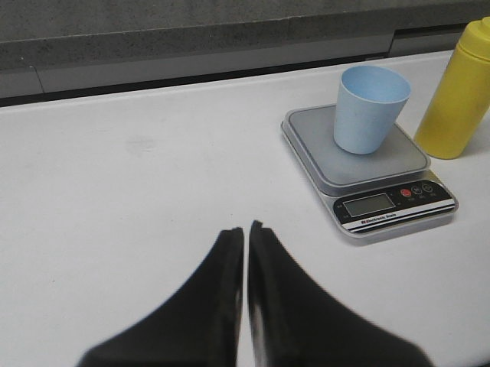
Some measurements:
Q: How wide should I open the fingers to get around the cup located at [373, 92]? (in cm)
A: 6.5cm wide.
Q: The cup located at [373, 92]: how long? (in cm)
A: Around 10.1cm long.
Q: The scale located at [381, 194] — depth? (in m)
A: It's 0.425m away.
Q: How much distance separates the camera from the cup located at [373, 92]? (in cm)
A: 44.1cm or so.
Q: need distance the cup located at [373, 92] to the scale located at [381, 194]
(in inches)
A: 4.7in or so.
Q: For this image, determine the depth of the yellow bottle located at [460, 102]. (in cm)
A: Depth: 46.7cm.
